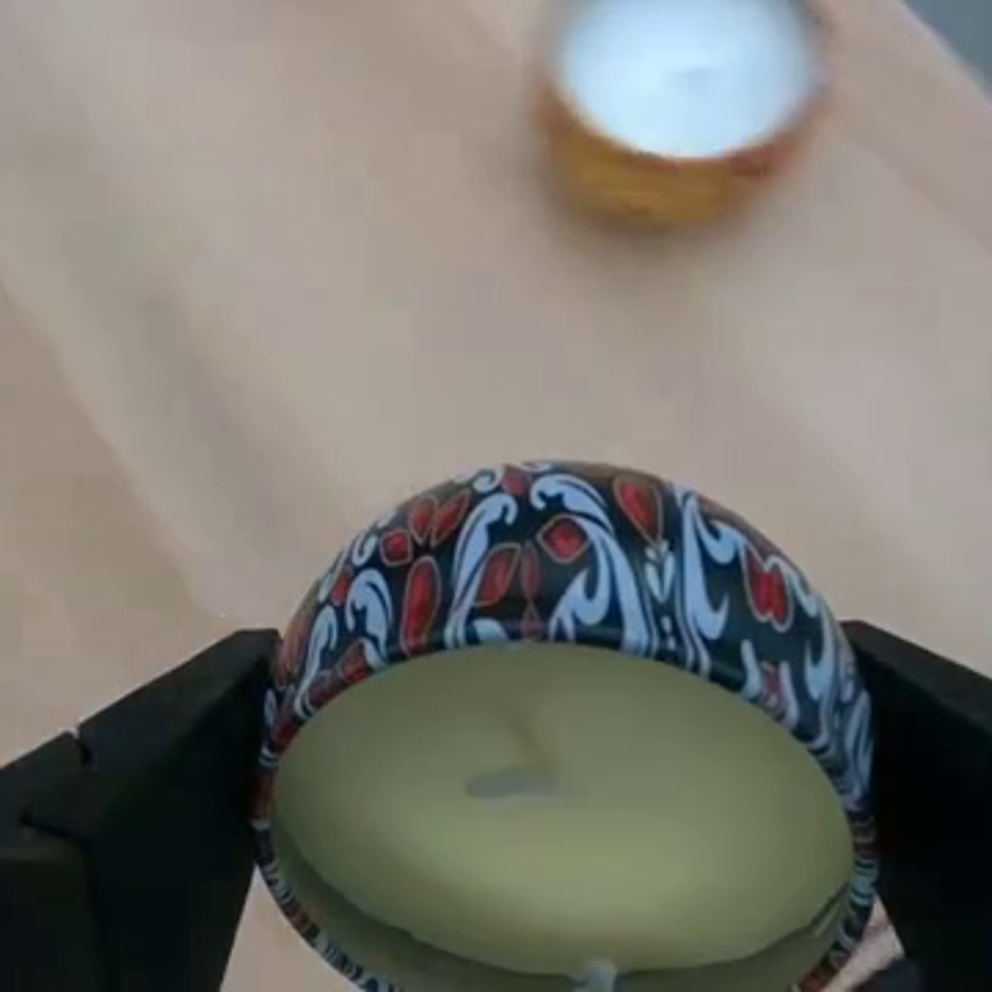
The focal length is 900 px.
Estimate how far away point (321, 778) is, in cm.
8.3
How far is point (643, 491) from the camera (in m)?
0.079
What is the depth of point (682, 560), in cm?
7.3
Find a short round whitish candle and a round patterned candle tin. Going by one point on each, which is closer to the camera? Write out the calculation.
Short round whitish candle: at (560, 811), depth: about 8.2 cm
Round patterned candle tin: at (679, 78), depth: about 19.0 cm
Depths: 8.2 < 19.0
Closer: short round whitish candle
